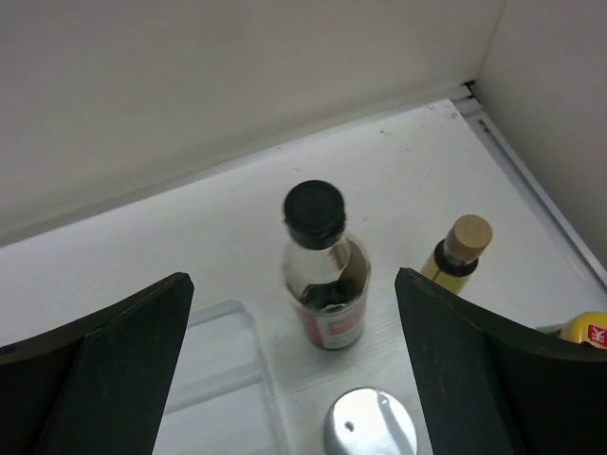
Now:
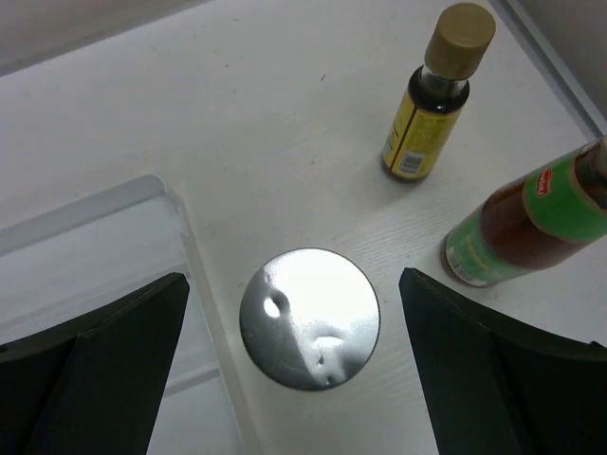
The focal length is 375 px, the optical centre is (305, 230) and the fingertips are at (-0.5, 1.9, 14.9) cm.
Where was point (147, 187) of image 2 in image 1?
[228, 305]
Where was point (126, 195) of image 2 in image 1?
[213, 311]
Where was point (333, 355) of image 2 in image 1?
out of view
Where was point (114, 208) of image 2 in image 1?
[201, 319]
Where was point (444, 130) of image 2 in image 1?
[460, 284]
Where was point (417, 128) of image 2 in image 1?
[440, 281]
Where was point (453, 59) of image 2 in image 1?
[464, 250]
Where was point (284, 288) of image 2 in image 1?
[352, 417]
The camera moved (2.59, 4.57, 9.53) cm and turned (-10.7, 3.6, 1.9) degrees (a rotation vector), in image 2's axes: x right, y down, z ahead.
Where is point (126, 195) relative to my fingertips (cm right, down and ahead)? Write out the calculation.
Same point in image 1: (213, 311)
Lens distortion: small
Corrected for the turn = (213, 311) rotated by (10.7, -3.6, -1.9) degrees = (192, 244)
Shift in x = 192 - 126 = 66 px
Pixels from centre = 192 - 305 = -113 px
Depth = (focal length × move right - pixels from centre × move ahead) / shift = (375 × 2.59 - (-113) × 9.53) / 66 = (971.25 - (-1076.89)) / 66 = 2048.14 / 66 = 31.0 cm
Right of the camera ≈ -15.0 cm
Down from the camera ≈ -2.9 cm
From the fingertips = (right, down, depth) - fingertips = (-15.0, -2.9, 31.0) - (-0.5, 1.9, 14.9) = (-14.5, -4.8, 16.1) cm
Between the fingers? no
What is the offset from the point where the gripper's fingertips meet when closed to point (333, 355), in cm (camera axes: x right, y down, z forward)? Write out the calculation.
Same point in image 1: out of view, so can't triangulate
Estimated depth ≈ 14.3 cm
Right of the camera = (x - centre x) × depth / focal length = (333 - 305) × 14.3 / 375 = 1.1 cm
Down from the camera = (y - centre y) × depth / focal length = (355 - 230) × 14.3 / 375 = 4.8 cm
From the fingertips = (right, down, depth) - fingertips = (1.1, 4.8, 14.3) - (-0.5, 1.9, 14.9) = (1.6, 2.9, -0.6) cm
Between the fingers? maybe
